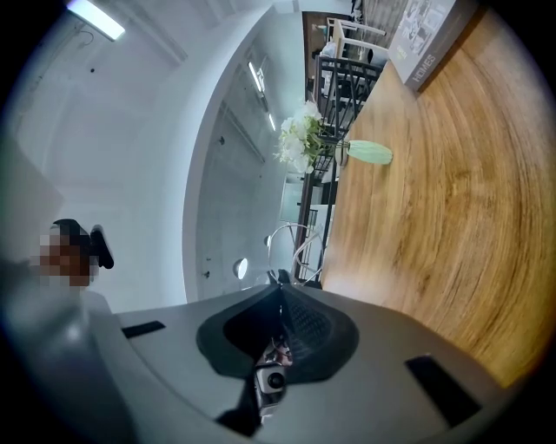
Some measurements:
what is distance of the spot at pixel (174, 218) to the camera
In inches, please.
49.4 in, roughly.
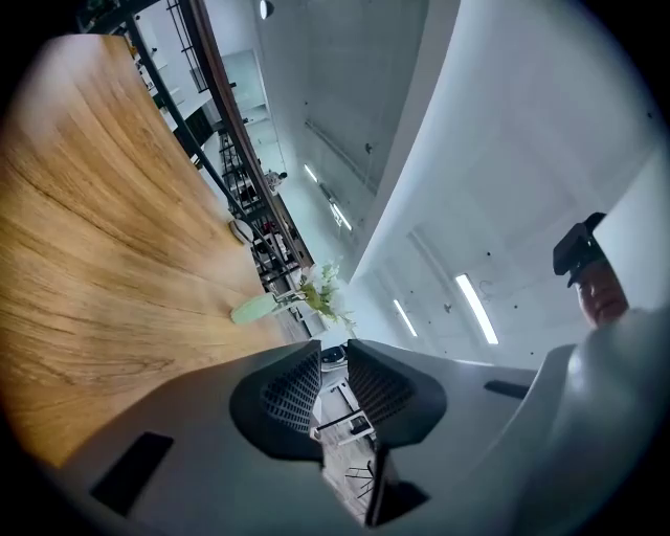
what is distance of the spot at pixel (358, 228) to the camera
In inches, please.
196.8 in, roughly.
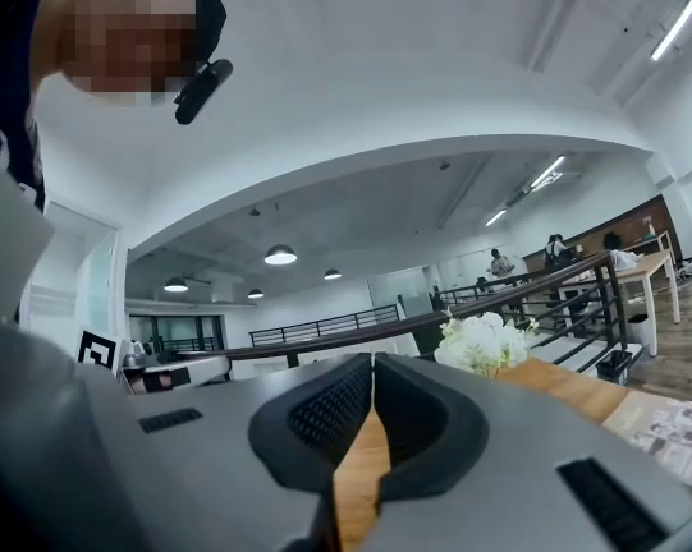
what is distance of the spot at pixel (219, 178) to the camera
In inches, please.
58.9 in, roughly.
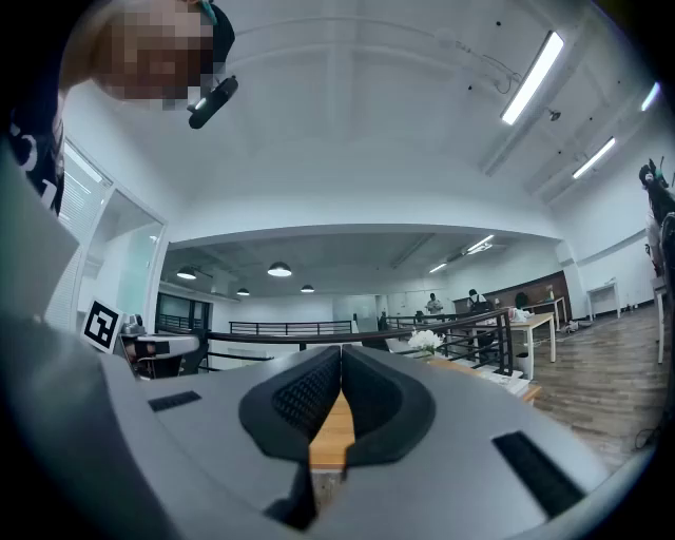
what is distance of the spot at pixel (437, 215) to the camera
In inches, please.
71.3 in, roughly.
